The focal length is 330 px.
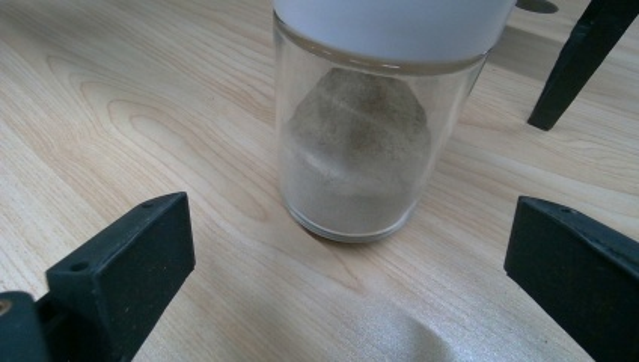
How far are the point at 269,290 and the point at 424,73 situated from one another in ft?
0.264

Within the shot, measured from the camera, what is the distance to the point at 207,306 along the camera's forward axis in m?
0.103

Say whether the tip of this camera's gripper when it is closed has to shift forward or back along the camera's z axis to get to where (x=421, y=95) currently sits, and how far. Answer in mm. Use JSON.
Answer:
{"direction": "back", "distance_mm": 39}

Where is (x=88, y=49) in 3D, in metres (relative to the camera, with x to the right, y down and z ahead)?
(-0.140, -0.080, 0.197)

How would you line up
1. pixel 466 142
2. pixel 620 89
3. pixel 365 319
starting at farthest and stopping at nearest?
1. pixel 620 89
2. pixel 466 142
3. pixel 365 319

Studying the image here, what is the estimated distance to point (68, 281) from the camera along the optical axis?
2.05 inches

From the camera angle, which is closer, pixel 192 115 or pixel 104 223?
pixel 104 223

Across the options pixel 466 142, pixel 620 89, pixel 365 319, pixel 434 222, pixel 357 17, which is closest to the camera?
pixel 357 17

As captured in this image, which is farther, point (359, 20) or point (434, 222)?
point (434, 222)

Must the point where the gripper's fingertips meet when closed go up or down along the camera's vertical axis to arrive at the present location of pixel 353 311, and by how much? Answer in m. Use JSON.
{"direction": "down", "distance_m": 0.035}

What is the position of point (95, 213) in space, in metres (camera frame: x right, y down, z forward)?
(-0.084, 0.012, 0.122)

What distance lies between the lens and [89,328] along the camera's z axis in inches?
2.15

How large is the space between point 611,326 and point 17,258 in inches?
6.39

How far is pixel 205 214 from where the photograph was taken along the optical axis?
0.412 ft

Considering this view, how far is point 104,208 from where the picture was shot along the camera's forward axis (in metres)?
0.124

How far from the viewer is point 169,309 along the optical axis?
101mm

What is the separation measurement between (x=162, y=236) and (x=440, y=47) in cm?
7.0

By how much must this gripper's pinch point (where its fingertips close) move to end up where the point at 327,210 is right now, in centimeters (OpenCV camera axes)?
(-0.6, 0.3, -0.5)

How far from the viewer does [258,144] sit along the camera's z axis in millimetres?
152

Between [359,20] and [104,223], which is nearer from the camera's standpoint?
[359,20]

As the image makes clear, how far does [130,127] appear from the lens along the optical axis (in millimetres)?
154

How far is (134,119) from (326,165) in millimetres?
115

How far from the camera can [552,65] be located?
0.220 m

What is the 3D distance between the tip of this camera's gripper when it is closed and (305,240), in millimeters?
22

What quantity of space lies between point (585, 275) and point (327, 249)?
0.243 feet

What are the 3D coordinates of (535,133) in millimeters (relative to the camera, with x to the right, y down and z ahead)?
(113, -25, 169)
